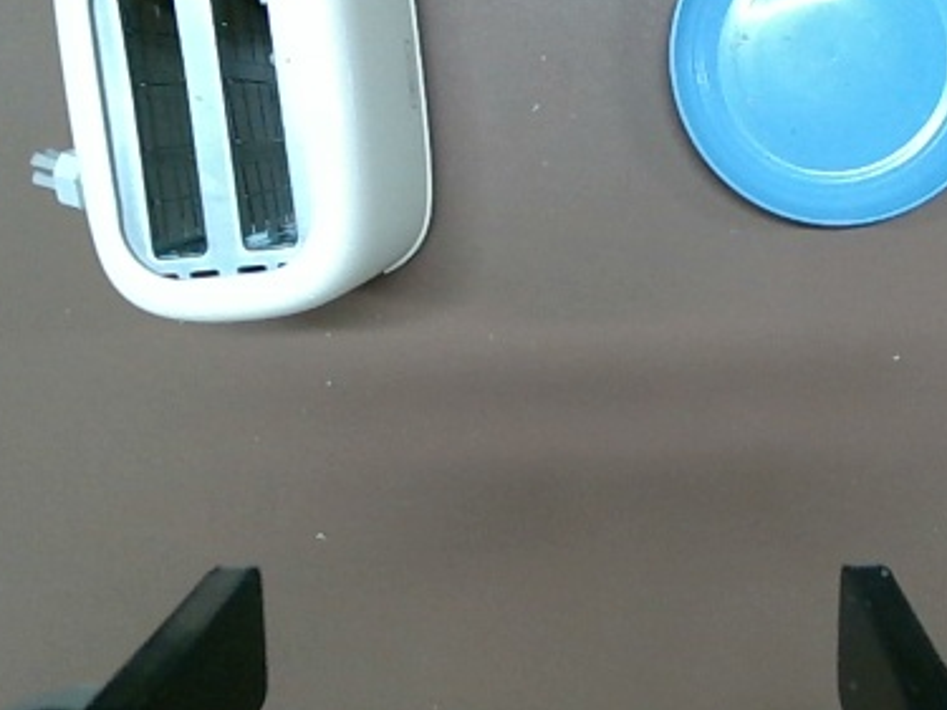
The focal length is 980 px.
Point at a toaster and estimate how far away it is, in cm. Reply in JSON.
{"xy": [246, 168], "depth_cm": 44.5}
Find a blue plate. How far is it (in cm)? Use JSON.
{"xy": [842, 31], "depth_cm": 57.8}
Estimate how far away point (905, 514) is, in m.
0.618
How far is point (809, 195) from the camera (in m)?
0.583
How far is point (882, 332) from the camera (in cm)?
60.5
